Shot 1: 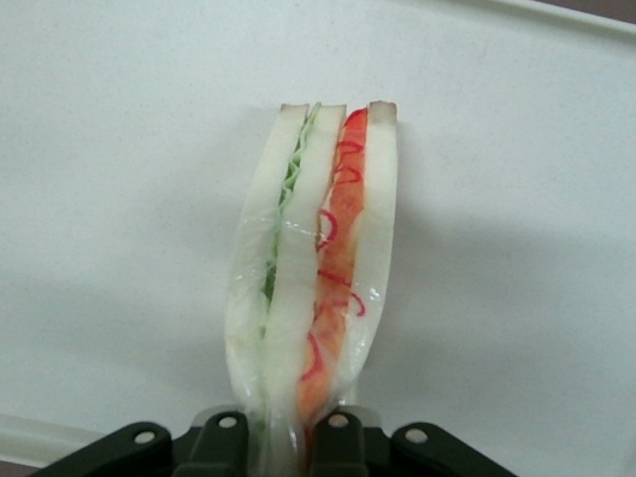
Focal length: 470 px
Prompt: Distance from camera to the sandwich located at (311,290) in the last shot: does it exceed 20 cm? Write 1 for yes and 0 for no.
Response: 0

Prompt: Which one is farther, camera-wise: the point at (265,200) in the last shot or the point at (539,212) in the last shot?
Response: the point at (539,212) in the last shot

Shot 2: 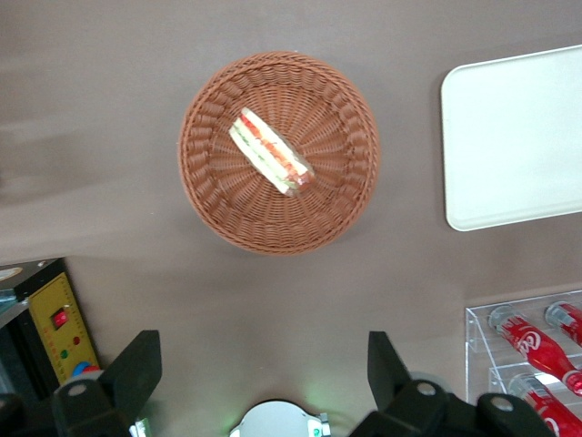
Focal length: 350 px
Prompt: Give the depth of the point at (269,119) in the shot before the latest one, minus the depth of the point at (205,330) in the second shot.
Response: -44.1 cm

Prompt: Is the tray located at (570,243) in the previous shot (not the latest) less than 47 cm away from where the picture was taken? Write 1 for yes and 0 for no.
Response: 1

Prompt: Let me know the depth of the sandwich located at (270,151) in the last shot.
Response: 47.0 cm

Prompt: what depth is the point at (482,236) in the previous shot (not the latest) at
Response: 21.9 cm

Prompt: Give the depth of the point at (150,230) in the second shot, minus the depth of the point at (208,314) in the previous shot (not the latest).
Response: 35.8 cm

